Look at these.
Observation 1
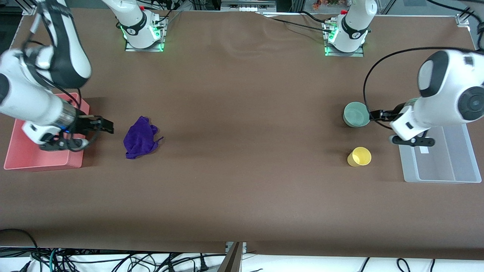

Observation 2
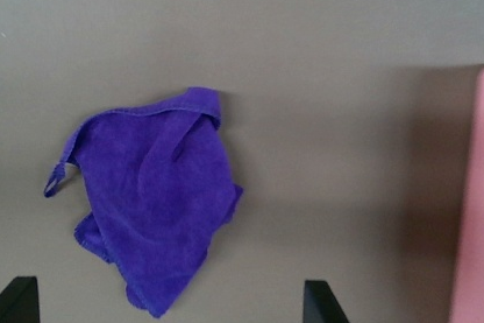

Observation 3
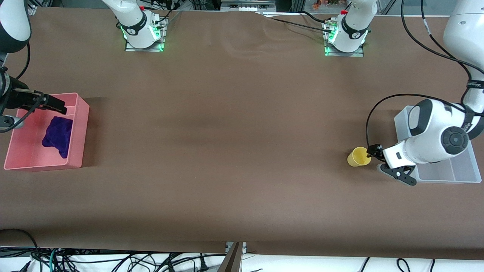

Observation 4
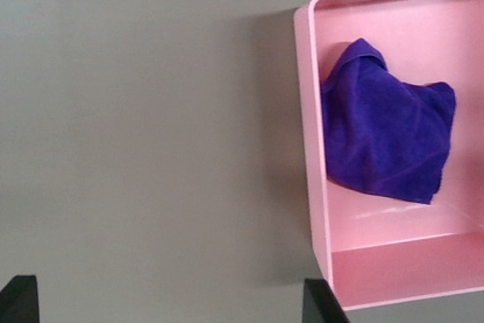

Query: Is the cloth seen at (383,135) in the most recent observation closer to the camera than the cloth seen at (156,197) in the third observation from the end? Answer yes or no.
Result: No
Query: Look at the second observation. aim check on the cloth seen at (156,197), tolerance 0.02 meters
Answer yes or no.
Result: No
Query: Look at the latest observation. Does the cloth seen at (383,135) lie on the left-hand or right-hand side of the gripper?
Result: right
